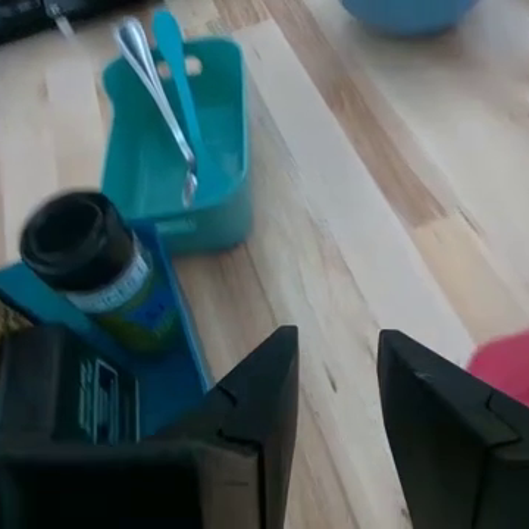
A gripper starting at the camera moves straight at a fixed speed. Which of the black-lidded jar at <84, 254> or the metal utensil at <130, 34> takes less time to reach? the black-lidded jar
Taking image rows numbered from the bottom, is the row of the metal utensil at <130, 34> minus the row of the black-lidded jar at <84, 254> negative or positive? positive
